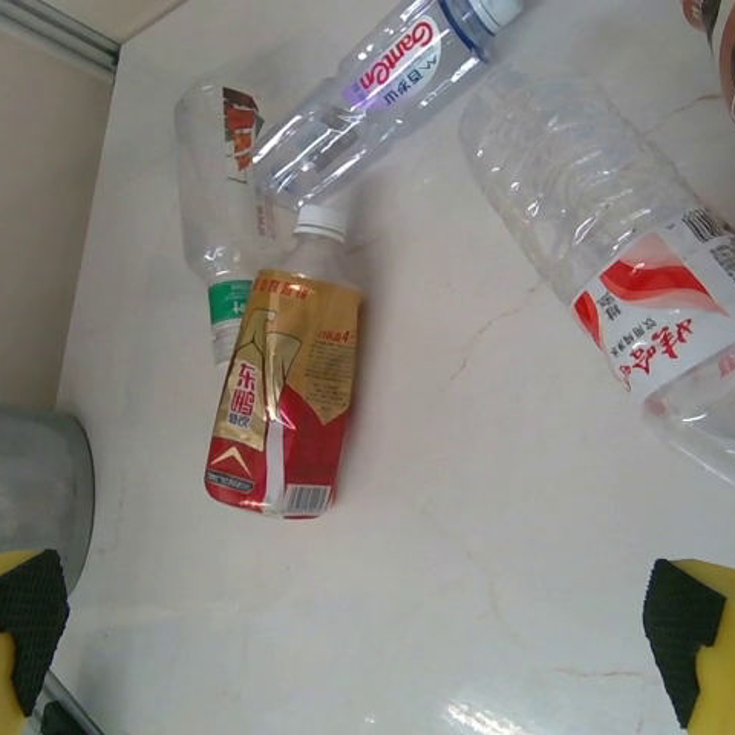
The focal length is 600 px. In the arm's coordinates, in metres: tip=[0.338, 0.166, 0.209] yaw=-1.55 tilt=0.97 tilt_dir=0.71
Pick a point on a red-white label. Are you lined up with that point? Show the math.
Red-white label: pixel (657, 307)
Going straight down, the gripper lands at: (693, 535)
Gap right in the picture ≈ 0.013 m (measured in the arm's xy plane; from this camera angle, the point appears left of the landing spot)
Gap up in the picture ≈ 0.075 m
Picture right, in the arm's axes = (cos(yaw), sin(yaw)) = (cos(-1.55), sin(-1.55)) = (0.021, -1.000)
Picture up, in the arm's axes = (-sin(yaw), cos(yaw)) = (1.000, 0.021)
Move = gap right × picture right + gap up × picture up = 0.013 × (0.021, -1.000) + 0.075 × (1.000, 0.021) = (0.075, -0.011) m
Target = tip + move = (0.338, 0.166) + (0.075, -0.011) = (0.413, 0.155) m
Distance to move = √(0.075² + (-0.011)²) = 0.076 m
Lined up (within 0.02 m)? 0.076 ≥ 0.02, so no
